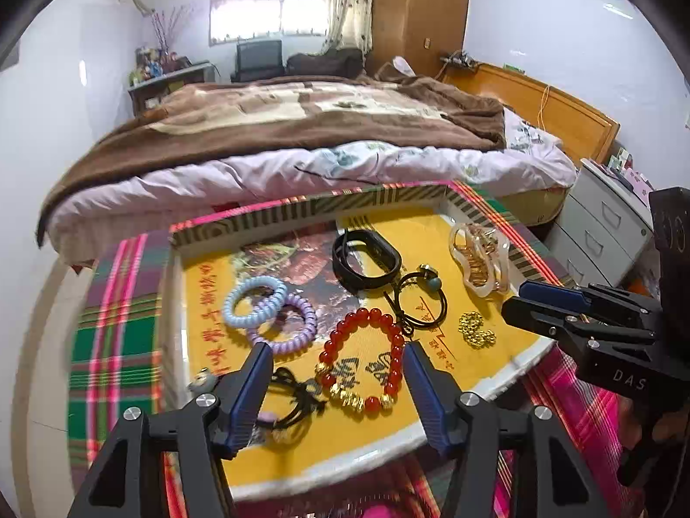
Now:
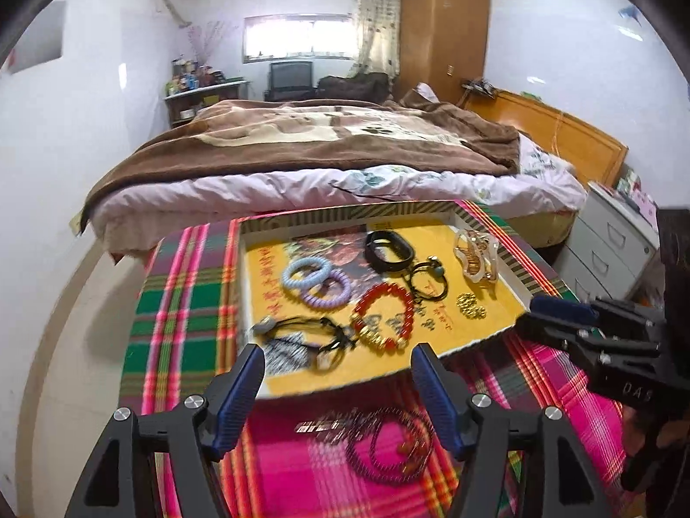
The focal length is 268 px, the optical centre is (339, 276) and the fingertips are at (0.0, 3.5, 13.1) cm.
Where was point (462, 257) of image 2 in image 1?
[461, 260]
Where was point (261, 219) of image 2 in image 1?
[198, 226]
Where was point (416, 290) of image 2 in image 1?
[405, 314]
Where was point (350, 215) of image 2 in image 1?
[314, 210]
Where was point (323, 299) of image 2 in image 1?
[278, 340]
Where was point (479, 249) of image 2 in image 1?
[486, 252]
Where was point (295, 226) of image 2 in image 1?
[243, 230]
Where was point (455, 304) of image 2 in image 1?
[456, 330]
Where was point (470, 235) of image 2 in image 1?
[472, 231]
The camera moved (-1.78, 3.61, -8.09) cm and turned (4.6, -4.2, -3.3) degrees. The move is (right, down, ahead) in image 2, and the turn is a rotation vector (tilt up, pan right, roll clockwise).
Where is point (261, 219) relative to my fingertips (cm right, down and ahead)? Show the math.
In image 1: (198, 226)
Lens distortion: too large to triangulate
Depth by eye ≈ 32.4 cm
Right of the camera ≈ -10.0 cm
Down from the camera ≈ -7.3 cm
Offset = (right, down, depth) − fingertips = (-10.0, -7.3, 32.4) − (0.0, 3.5, 13.1) = (-10.0, -10.8, 19.3) cm
Would the fingertips close on that exact spot? no
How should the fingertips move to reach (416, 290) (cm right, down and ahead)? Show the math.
In image 1: (405, 314)
Lens distortion: small
With the camera's turn undone = (405, 314) rotated by (-4.6, 4.2, 3.3) degrees = (424, 342)
Shift in y = 342 − 290 = 52 px
Pixels from centre = 342 − 276 = 66 px
Depth = (focal length × move down − pixels from centre × move ahead) ÷ shift = (268 × 3.61 − 66 × (-8.09)) ÷ 52 = (967.48 − (-533.94)) ÷ 52 = 1501.42 ÷ 52 = 28.9 cm
Right of the camera ≈ 8.5 cm
Down from the camera ≈ 1.5 cm
Offset = (right, down, depth) − fingertips = (8.5, 1.5, 28.9) − (0.0, 3.5, 13.1) = (8.5, -2.0, 15.8) cm
Would the fingertips close on that exact spot? no
